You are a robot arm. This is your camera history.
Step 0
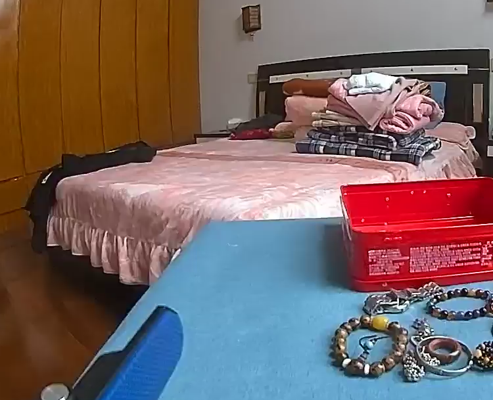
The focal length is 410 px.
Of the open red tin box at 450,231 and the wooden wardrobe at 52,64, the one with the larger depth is the wooden wardrobe.
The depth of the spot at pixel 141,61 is 3.5 m.
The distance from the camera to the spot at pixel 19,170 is 2.8 m.
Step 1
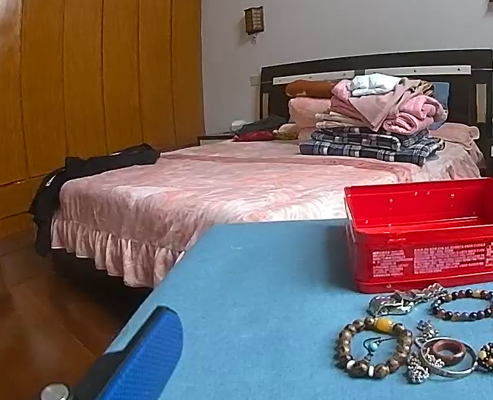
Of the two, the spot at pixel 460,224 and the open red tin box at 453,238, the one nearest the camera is the open red tin box at 453,238.
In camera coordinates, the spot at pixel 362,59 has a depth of 2.8 m.
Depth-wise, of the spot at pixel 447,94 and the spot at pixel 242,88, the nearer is the spot at pixel 447,94.
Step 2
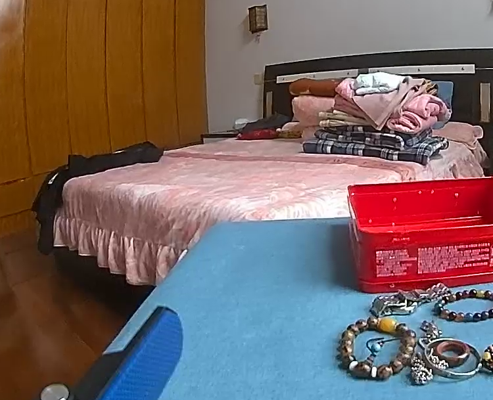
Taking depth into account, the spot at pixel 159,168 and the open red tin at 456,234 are 1.5 m apart.
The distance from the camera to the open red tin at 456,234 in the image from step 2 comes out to 0.4 m.
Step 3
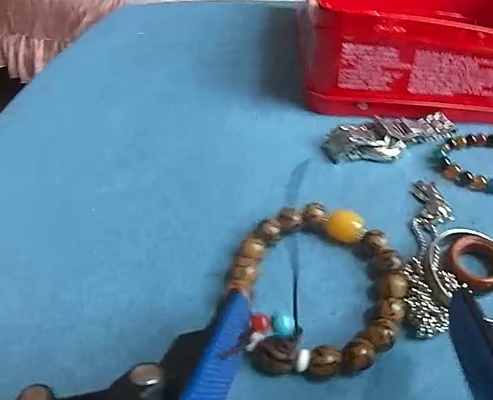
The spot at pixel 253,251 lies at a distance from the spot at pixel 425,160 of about 0.1 m.
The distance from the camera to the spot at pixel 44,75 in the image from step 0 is 2.9 m.
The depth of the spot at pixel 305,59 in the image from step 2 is 3.2 m.
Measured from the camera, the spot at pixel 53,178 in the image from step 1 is 1.8 m away.
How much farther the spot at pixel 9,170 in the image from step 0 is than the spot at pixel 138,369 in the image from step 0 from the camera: 2.7 m.
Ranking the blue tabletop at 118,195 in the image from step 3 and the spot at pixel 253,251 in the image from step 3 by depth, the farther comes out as the blue tabletop at 118,195 in the image from step 3.
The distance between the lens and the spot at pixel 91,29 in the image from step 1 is 3.1 m.
